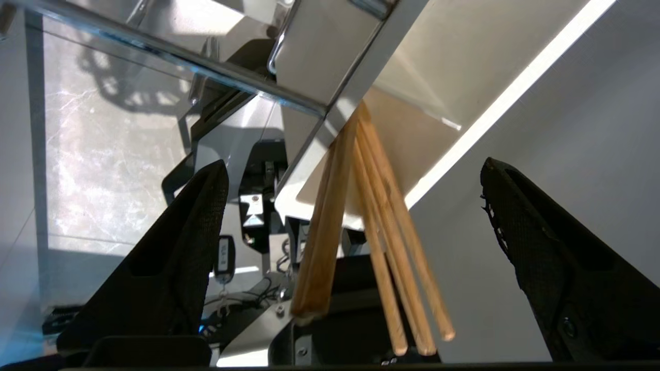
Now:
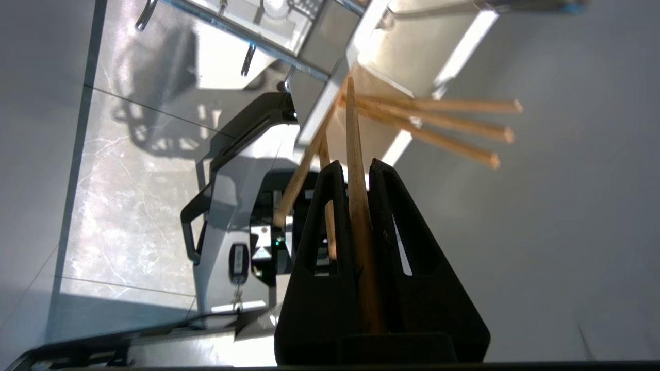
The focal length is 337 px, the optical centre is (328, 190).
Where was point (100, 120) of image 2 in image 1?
[60, 70]
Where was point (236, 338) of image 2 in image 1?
[222, 352]
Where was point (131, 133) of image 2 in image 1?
[99, 85]
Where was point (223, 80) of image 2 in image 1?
[202, 23]
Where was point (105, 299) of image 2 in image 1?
[96, 254]
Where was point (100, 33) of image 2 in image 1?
out of view
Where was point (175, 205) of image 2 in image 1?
[158, 163]
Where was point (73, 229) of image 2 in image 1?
[50, 188]
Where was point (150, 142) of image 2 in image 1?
[123, 97]
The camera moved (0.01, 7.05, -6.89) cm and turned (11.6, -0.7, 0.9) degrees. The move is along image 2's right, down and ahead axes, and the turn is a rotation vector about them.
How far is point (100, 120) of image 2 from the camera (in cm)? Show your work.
Same point in image 1: (60, 70)
Lens distortion: small
Corrected for the turn = (60, 70) rotated by (-11.6, 0.7, -0.9) degrees = (78, 147)
Parallax in y = 147 - 120 = 27 px
Pixels from centre = 147 - 190 = -43 px
Depth = (focal length · move down - pixels from centre · move ahead) / parallax = (337 · 7.05 - (-43) · (-6.89)) / 27 = (2375.85 - 296.27) / 27 = 2079.58 / 27 = 77.0 cm
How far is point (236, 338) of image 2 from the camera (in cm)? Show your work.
Same point in image 1: (222, 352)
Lens distortion: small
Corrected for the turn = (222, 352) rotated by (-11.6, 0.7, -0.9) degrees = (216, 448)
Parallax in y = 448 - 338 = 110 px
Pixels from centre = 448 - 190 = 258 px
Depth = (focal length · move down - pixels from centre · move ahead) / parallax = (337 · 7.05 - 258 · (-6.89)) / 110 = (2375.85 - (-1777.62)) / 110 = 4153.47 / 110 = 37.8 cm
